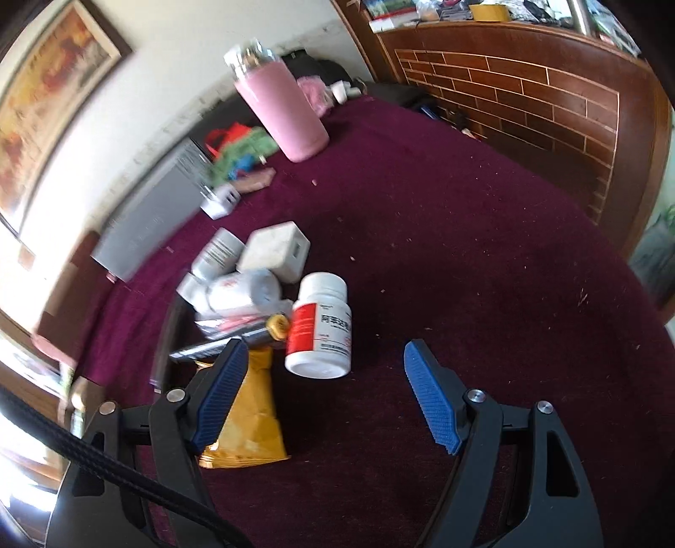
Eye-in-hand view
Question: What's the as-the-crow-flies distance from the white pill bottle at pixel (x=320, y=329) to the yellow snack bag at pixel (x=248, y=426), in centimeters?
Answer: 7.0 cm.

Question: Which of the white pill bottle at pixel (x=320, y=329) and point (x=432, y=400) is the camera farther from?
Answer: The white pill bottle at pixel (x=320, y=329).

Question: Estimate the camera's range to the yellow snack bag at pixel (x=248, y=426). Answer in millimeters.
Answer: 125 mm.

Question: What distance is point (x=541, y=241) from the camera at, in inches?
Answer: 4.7 in.

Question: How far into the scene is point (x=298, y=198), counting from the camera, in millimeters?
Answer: 271 mm.

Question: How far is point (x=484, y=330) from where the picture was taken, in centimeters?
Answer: 11.7 cm.

